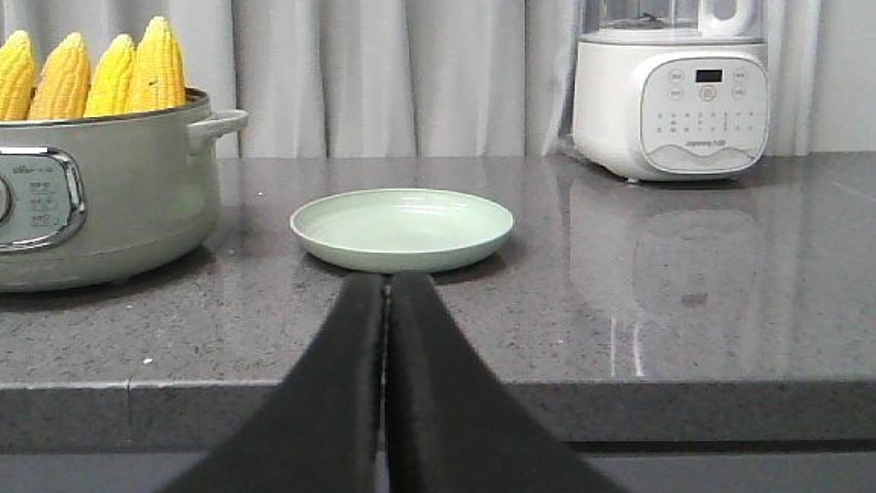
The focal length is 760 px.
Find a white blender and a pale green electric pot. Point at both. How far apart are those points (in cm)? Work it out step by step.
White blender: pixel (671, 73), depth ≈ 80.9 cm
Pale green electric pot: pixel (15, 206), depth ≈ 52.4 cm
Offset across the image ≈ 56.7 cm
Depth offset = 80.9 − 52.4 = 28.5 cm
Straight-line distance = √(offset across the image² + depth offset²) = √(56.7² + 28.5²) = 63.5 cm
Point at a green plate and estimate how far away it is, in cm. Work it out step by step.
Pixel: (377, 232)
Edge pixels: (294, 231), (510, 231)
Span in the image = 510 − 294 = 216 px
Physical span ≈ 18.0 cm
Depth = focal length × physical span / span in the image = 760 × 18.0 / 216 = 63.3 cm
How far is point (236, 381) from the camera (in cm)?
43.4
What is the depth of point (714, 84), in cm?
80.8
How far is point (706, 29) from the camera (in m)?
0.857
